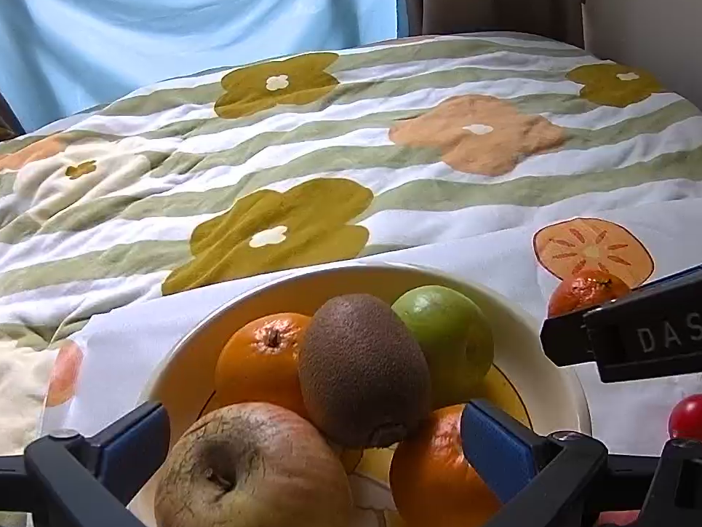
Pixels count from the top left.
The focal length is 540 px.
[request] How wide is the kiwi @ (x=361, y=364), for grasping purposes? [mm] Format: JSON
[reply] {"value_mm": 48}
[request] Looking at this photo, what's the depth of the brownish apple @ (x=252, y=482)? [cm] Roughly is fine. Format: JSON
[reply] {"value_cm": 17}
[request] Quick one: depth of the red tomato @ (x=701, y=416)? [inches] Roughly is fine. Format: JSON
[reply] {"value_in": 8}
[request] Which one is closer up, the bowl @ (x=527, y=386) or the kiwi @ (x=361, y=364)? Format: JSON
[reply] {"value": "kiwi"}
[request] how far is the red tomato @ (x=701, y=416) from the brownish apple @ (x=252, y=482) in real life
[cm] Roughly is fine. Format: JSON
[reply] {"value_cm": 20}
